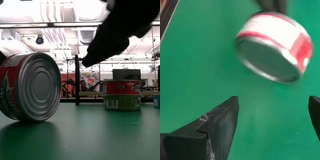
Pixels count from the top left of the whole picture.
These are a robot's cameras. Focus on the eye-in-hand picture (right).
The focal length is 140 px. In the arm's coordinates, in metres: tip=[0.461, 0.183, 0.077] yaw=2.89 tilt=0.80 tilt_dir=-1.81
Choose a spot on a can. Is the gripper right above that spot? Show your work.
Can: pixel (275, 46)
Where the gripper would land: (271, 120)
Gap right in the picture: about 0.001 m
Gap up in the picture: about 0.050 m
Picture right, in the arm's axes = (cos(yaw), sin(yaw)) = (cos(2.89), sin(2.89)) = (-0.969, 0.249)
Picture up, in the arm's axes = (-sin(yaw), cos(yaw)) = (-0.249, -0.969)
Move = gap right * picture right + gap up * picture up = 0.001 * (-0.969, 0.249) + 0.050 * (-0.249, -0.969) = (-0.013, -0.048) m
New position = tip + move = (0.461, 0.183) + (-0.013, -0.048) = (0.448, 0.135) m
Distance to move = sqrt((-0.013)^2 + (-0.048)^2) = 0.050 m
Lined up (within 0.02 m)? 0.050 >= 0.02, so no
